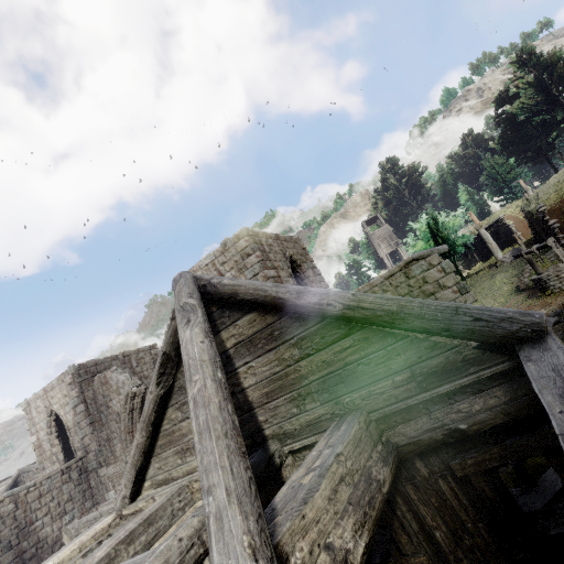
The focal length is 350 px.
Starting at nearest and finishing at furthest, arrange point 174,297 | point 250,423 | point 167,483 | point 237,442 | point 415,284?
point 237,442, point 174,297, point 250,423, point 167,483, point 415,284

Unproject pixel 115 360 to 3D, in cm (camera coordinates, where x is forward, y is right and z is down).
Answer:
(2193, -1028, 477)

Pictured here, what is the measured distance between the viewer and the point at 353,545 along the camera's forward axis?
11.1 feet

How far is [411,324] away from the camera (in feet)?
15.1

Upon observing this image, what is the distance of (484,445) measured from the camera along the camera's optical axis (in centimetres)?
461

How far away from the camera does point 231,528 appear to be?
2621 millimetres

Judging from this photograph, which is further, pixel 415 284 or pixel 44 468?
pixel 44 468

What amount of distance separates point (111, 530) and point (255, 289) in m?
5.91

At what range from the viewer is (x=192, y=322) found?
16.4ft

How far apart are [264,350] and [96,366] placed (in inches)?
736

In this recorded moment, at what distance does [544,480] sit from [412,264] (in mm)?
7507

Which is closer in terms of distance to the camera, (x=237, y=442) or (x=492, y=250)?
(x=237, y=442)

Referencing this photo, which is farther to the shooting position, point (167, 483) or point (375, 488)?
point (167, 483)

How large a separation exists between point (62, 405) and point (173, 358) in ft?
58.6

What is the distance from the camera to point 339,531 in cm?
344

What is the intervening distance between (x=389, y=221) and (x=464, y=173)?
46.3 feet

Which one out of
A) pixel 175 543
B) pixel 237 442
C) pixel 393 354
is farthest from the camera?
pixel 393 354

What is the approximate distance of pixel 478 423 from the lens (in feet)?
14.8

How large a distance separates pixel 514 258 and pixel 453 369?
83.0 feet

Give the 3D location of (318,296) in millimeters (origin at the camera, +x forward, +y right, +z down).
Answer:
(5160, 528, 202)

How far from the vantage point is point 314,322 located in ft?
17.7

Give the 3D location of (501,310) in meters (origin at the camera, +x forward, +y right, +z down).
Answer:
(4.19, 2.56, 0.32)

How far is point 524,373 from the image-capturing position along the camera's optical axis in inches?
168
